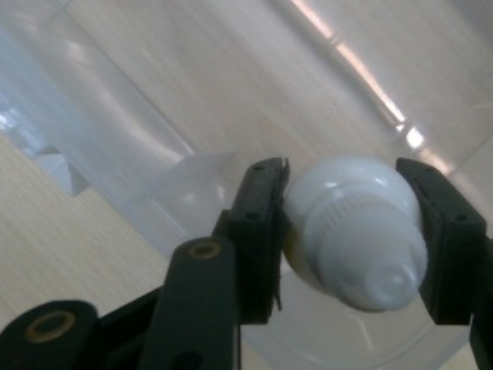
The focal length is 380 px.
open gripper how much for the small white plastic bulb-shaped bottle at (353, 232) in mm? Number only.

28

What's the depth to the small white plastic bulb-shaped bottle at (353, 232) in mm? Number only.

71

